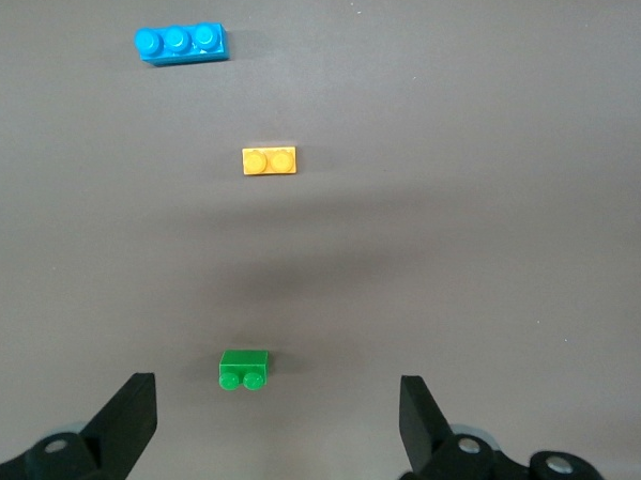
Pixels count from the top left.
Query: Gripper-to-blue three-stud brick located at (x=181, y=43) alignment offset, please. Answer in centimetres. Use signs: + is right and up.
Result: (-12.5, 23.7)
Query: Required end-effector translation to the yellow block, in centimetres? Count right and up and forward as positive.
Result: (-3.1, 11.1, 33.3)
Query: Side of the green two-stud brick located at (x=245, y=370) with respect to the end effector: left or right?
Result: left
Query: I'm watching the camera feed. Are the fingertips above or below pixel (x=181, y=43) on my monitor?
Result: below
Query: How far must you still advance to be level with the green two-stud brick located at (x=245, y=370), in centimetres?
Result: 37.7
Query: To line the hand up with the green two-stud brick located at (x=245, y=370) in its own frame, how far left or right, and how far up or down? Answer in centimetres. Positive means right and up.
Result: (-7.2, -16.2)
